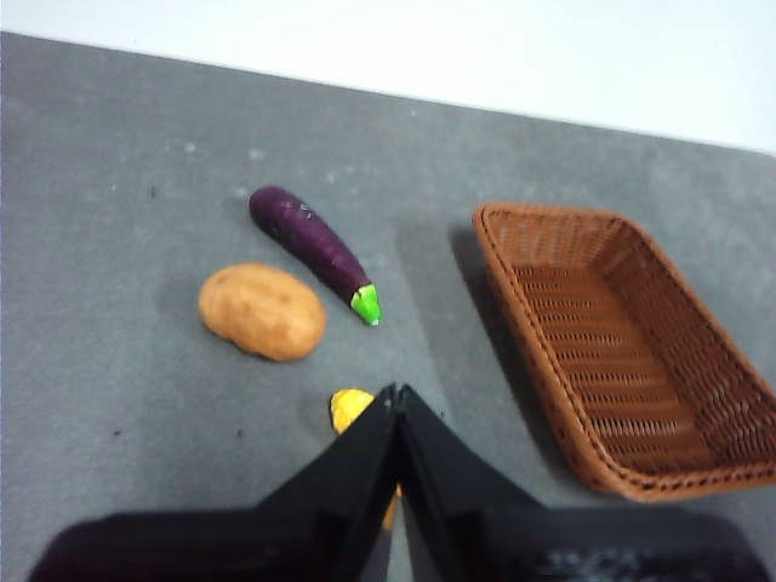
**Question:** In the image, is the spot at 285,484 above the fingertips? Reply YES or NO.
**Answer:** NO

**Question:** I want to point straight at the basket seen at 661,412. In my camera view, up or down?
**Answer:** down

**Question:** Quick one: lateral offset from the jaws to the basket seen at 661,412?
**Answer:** 0.219 meters right

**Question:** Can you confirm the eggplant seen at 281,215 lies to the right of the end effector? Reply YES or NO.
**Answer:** NO

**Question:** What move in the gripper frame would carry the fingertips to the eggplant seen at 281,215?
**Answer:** 0.099 meters left, 0.032 meters down and 0.351 meters forward

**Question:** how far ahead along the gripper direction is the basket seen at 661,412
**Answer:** 0.281 meters

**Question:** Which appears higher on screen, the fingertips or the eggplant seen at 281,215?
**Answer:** the eggplant seen at 281,215

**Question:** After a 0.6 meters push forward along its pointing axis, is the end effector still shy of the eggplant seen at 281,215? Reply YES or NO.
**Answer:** NO

